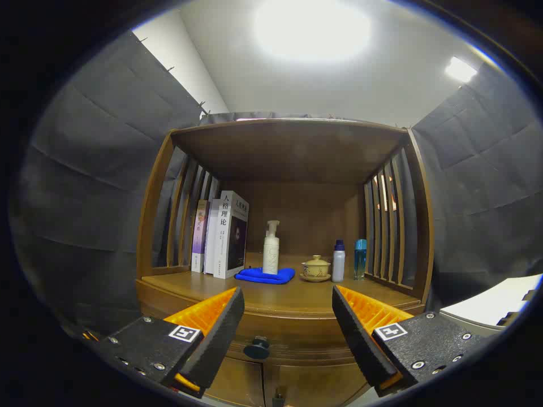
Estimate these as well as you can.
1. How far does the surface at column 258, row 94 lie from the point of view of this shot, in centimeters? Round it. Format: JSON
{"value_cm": 214}
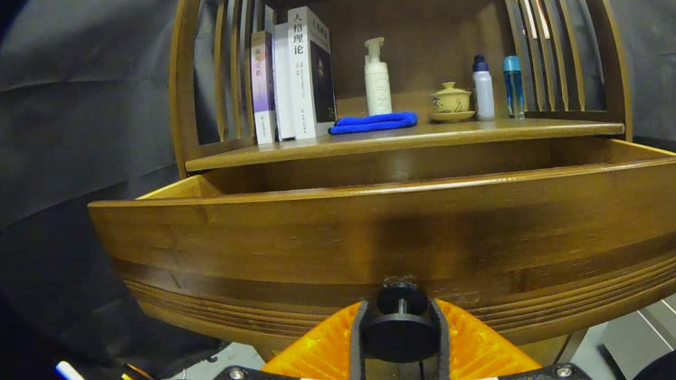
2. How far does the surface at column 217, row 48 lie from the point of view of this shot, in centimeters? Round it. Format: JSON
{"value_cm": 39}
